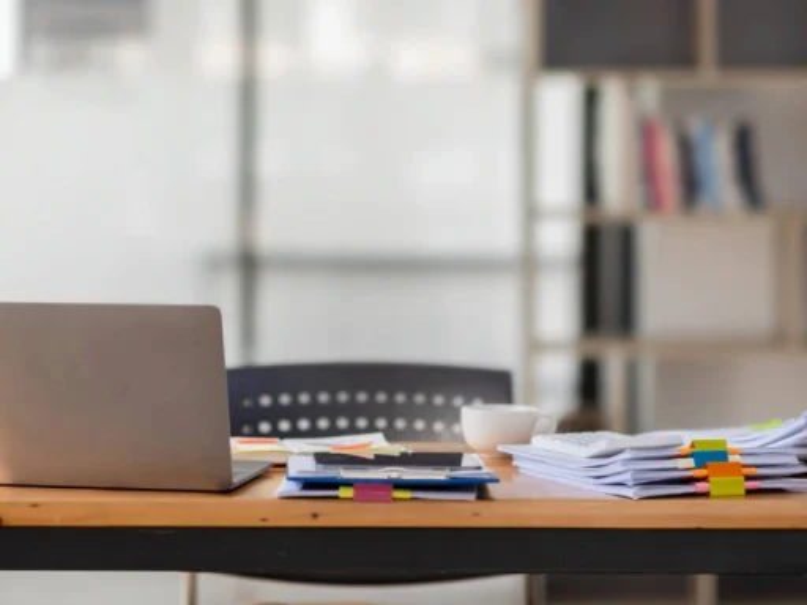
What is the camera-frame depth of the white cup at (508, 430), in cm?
329.9
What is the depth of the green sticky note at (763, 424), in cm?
326.7
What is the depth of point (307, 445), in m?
3.289
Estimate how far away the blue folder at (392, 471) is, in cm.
291.1
